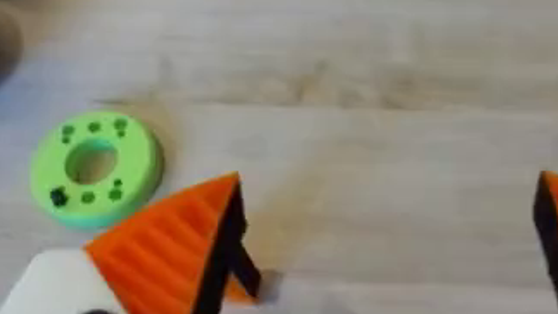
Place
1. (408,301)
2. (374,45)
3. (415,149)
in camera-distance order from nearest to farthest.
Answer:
(408,301) → (415,149) → (374,45)

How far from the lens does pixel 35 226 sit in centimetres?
48.4

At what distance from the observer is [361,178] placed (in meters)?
0.460

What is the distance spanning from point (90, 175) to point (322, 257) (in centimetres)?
18.4

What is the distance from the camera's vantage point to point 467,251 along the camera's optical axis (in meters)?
0.422

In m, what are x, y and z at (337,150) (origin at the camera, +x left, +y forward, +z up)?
(-0.045, 0.474, 0.005)

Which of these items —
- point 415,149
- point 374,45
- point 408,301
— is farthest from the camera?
point 374,45

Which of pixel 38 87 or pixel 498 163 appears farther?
pixel 38 87

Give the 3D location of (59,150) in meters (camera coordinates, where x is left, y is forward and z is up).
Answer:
(0.156, 0.487, 0.004)

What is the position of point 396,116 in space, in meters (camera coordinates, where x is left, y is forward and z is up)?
(-0.091, 0.480, 0.031)

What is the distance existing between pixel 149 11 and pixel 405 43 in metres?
0.222

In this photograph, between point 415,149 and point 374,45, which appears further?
point 374,45

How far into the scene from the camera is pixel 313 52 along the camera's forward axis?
51.9 cm

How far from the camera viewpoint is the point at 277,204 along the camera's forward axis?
1.514 feet

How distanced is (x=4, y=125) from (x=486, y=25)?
15.44 inches

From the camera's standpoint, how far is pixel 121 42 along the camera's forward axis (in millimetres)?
554

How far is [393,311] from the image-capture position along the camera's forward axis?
412 millimetres

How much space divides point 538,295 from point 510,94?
0.526 feet

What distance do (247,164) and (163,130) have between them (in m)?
0.075

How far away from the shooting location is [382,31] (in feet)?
1.704

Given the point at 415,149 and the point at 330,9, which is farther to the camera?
the point at 330,9

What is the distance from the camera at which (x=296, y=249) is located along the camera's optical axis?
44.4 cm

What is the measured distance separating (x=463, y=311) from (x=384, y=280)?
0.185 ft
